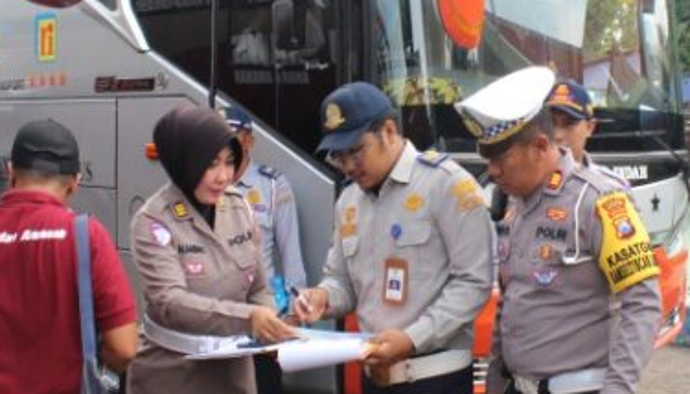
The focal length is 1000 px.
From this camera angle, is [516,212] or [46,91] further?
[46,91]

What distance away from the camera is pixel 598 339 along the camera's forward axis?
264cm

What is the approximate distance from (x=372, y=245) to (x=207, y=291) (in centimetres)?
49

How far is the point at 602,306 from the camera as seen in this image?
2.64 metres

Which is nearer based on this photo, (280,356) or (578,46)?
(280,356)

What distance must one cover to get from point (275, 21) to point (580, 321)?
2.34 meters

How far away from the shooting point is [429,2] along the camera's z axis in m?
4.29

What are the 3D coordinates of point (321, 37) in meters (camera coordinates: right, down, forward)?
(-0.10, -0.68, 4.33)

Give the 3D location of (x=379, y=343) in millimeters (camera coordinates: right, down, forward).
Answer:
(96, 400, 2740)

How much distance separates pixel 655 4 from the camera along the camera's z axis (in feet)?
17.6

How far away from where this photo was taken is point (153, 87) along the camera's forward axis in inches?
196

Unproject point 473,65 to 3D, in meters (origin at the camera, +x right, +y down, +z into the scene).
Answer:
(0.57, -0.58, 4.42)

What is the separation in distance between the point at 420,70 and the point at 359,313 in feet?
5.14

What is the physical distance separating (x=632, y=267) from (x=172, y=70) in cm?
295

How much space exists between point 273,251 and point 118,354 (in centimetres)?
181

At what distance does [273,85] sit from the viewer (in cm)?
452

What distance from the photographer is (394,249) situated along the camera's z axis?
2892 mm

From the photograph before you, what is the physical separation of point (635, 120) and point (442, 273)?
2.66 metres

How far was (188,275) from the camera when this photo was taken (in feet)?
9.47

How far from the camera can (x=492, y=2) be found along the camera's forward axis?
453 centimetres

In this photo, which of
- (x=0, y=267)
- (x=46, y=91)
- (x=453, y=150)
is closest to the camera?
(x=0, y=267)

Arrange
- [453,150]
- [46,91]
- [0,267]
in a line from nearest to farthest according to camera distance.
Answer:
[0,267] → [453,150] → [46,91]
